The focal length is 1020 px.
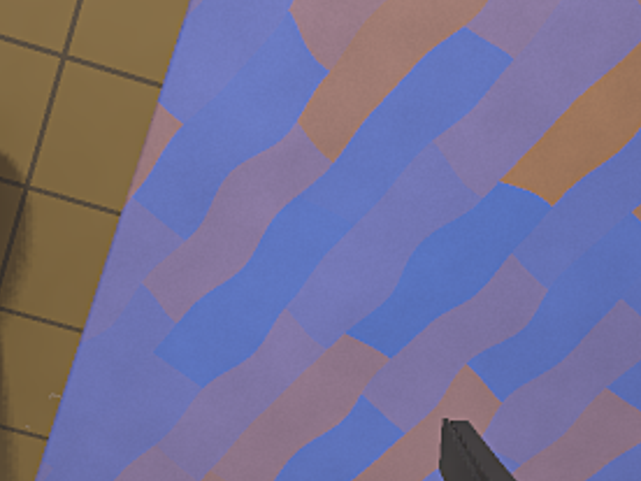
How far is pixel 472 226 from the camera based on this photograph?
0.284 metres

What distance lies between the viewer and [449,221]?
283mm

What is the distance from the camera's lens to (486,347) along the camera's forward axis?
0.299m

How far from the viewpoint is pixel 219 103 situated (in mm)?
260

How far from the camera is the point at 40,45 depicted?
24.5cm

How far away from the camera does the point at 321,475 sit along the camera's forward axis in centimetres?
30.9
